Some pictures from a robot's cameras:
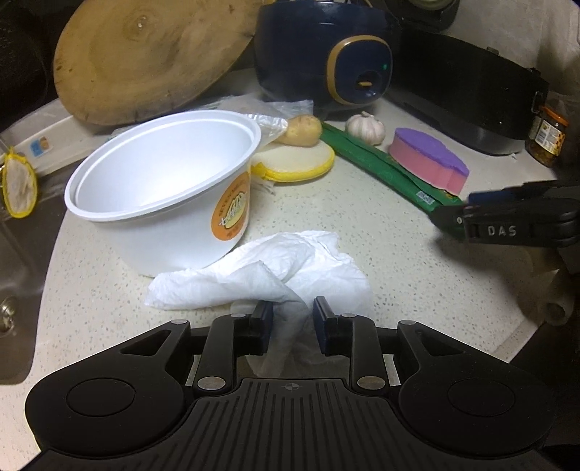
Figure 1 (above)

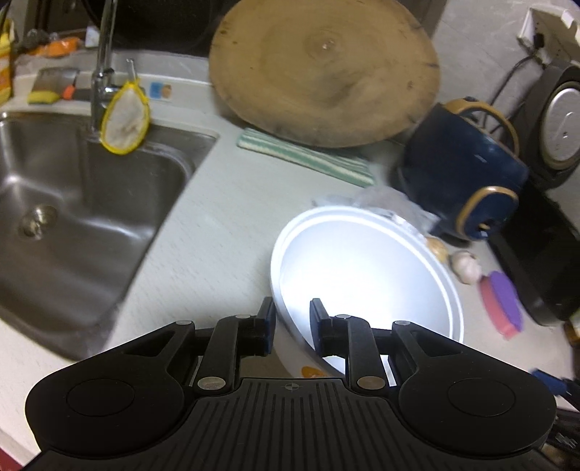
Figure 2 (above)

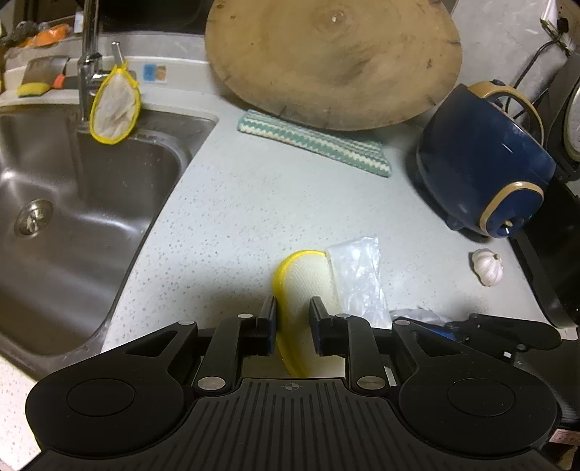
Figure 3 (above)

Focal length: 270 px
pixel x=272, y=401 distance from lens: 0.055 m.
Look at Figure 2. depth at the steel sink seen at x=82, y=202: 0.456 m.
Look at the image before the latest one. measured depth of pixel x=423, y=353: 0.070 m.
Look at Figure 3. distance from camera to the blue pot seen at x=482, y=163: 0.267 m.
